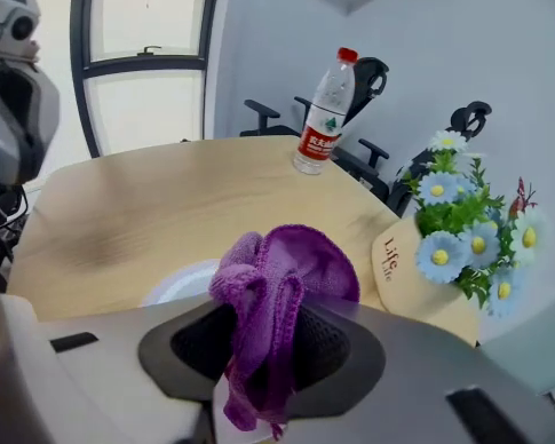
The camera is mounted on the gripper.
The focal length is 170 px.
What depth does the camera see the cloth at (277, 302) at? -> 82 mm
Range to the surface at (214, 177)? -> 262 mm
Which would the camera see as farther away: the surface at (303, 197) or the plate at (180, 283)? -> the surface at (303, 197)
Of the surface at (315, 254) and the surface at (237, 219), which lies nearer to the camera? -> the surface at (315, 254)
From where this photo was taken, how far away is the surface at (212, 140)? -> 348 mm
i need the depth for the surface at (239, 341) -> 74 mm
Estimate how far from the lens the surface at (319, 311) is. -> 78 mm
